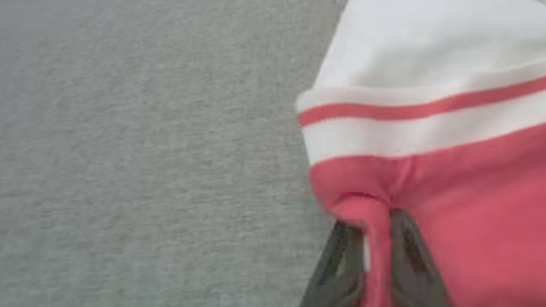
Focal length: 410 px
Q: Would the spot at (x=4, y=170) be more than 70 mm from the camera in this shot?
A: yep
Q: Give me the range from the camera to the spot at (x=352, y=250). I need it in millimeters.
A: 87
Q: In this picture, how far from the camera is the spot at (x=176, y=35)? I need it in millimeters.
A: 181
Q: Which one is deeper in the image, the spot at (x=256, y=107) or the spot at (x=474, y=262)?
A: spot at (x=256, y=107)
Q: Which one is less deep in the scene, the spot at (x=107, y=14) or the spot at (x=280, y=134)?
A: spot at (x=280, y=134)
